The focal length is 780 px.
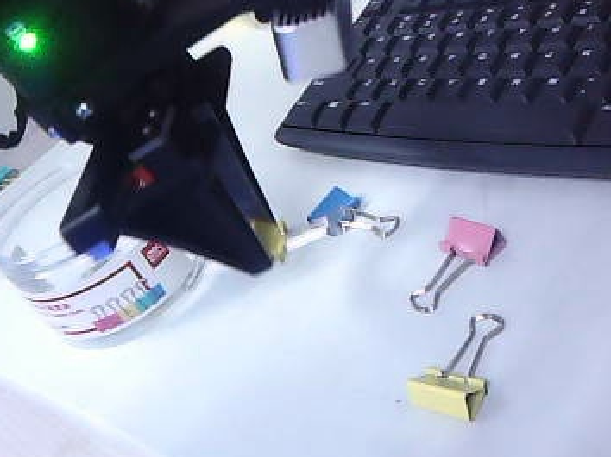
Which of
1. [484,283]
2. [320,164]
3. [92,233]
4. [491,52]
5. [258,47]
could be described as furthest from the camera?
[258,47]

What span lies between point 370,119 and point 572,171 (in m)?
0.121

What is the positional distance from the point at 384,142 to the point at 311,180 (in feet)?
0.176

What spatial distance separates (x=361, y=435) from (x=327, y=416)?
19 mm

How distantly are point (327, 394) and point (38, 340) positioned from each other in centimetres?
20.2

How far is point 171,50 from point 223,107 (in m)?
0.065

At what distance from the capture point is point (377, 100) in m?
0.439

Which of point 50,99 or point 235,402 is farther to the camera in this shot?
point 235,402

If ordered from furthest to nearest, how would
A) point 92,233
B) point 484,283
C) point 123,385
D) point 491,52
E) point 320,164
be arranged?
point 320,164, point 491,52, point 123,385, point 484,283, point 92,233

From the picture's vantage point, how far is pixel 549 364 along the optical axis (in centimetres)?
29.0

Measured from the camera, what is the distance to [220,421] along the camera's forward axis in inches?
13.39

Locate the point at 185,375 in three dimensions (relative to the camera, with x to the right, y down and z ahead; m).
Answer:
(-0.057, 0.069, 0.372)

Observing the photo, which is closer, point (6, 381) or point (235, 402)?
point (235, 402)

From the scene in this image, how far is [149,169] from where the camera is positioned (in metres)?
0.272

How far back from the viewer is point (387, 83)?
44.7 centimetres

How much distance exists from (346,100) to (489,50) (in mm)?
85

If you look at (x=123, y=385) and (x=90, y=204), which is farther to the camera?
(x=123, y=385)

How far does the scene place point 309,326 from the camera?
0.360 meters

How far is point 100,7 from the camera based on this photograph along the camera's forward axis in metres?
0.273

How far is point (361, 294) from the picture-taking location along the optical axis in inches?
14.25

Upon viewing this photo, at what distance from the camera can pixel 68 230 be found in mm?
244

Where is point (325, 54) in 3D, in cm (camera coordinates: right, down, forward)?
(0.7, -5.8, 25.9)

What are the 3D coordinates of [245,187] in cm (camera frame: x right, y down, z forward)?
(-2.6, -1.8, 34.1)
